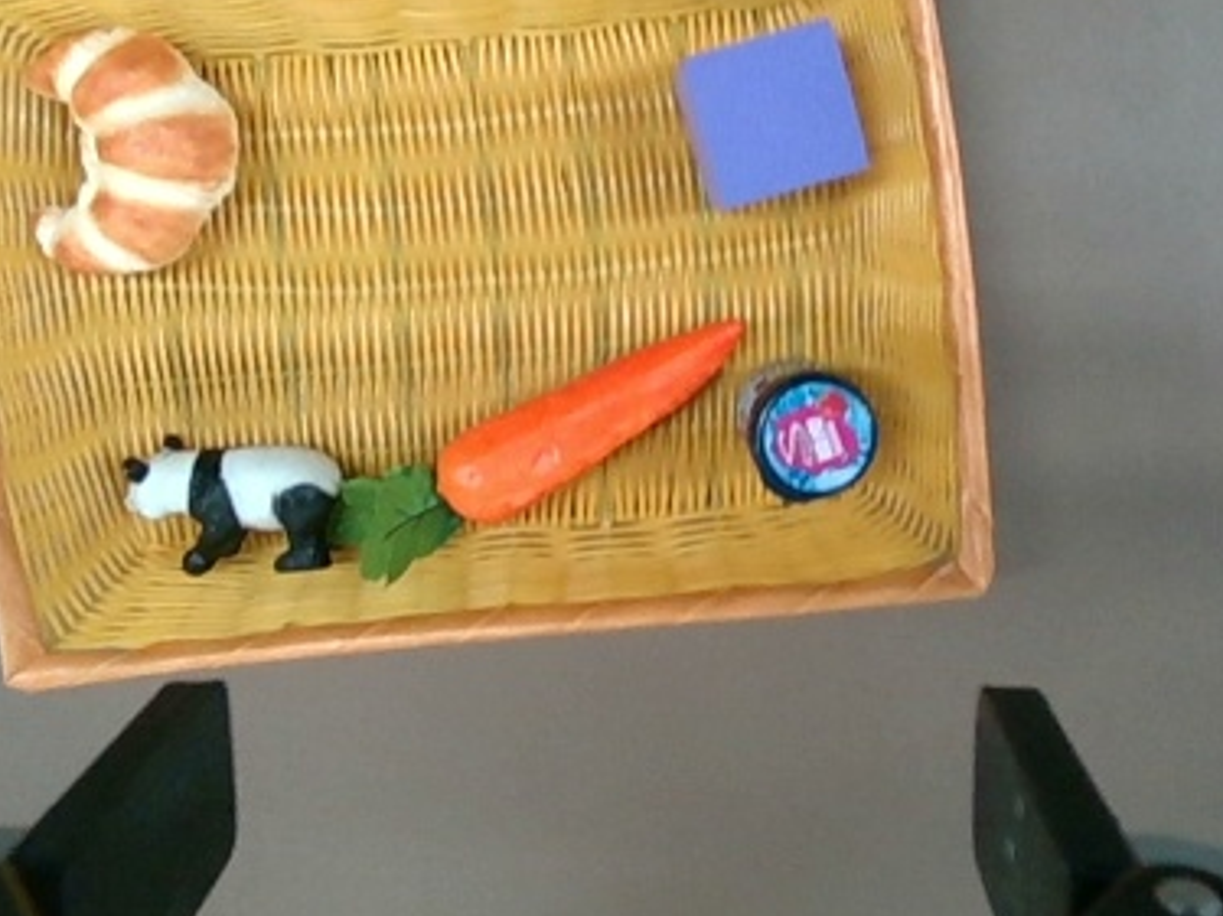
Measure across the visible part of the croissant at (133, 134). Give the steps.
Physical size ≈ 9.7 cm
Opposite edges: (127, 32), (142, 273)
Size in pixels = √((142 − 127)² + (273 − 32)²) = 241 px
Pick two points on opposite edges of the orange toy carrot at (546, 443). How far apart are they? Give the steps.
Physical size ≈ 13.6 cm
Opposite edges: (441, 496), (733, 350)
Size in pixels = √((733 − 441)² + (496 − 350)²) = 326 px
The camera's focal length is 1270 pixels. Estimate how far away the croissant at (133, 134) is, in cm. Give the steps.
Distance = focal length × physical size ÷ size in pixels = 1270 × 9.7 ÷ 241 = 51.1 cm
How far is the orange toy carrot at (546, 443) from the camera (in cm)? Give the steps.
Distance = focal length × physical size ÷ size in pixels = 1270 × 13.6 ÷ 326 = 53.0 cm
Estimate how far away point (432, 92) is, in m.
0.547
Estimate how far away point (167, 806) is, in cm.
13.4
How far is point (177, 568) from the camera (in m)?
0.537
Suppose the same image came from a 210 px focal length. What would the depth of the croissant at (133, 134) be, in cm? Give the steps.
Distance = focal length × physical size ÷ size in pixels = 210 × 9.7 ÷ 241 = 8.5 cm
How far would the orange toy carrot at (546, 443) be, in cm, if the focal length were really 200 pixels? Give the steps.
Distance = focal length × physical size ÷ size in pixels = 200 × 13.6 ÷ 326 = 8.3 cm
